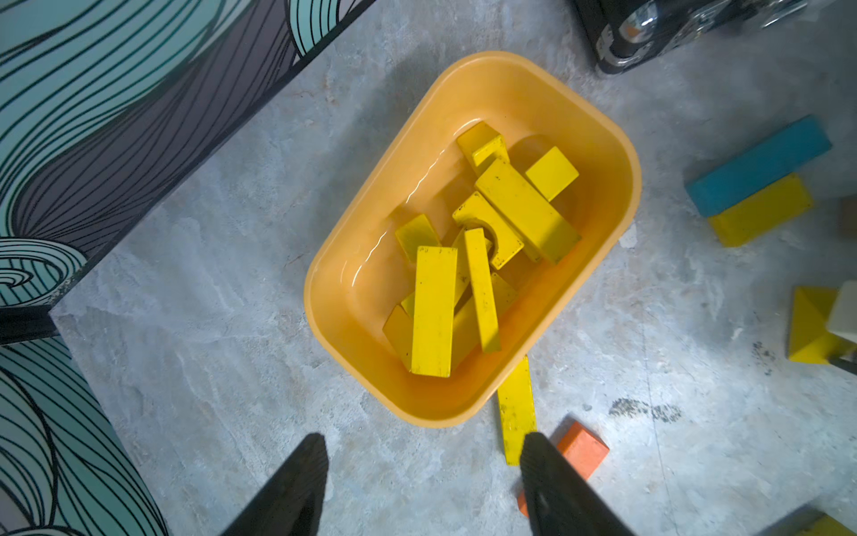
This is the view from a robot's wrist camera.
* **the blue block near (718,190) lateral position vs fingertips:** Right: 23 centimetres
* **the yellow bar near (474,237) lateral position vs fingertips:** Right: 4 centimetres
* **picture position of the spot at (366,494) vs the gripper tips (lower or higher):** Lower
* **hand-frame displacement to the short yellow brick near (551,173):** Right: 10 centimetres / up: 4 centimetres / forward: 18 centimetres
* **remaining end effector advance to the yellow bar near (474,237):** 16 centimetres
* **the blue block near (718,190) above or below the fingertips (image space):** Above
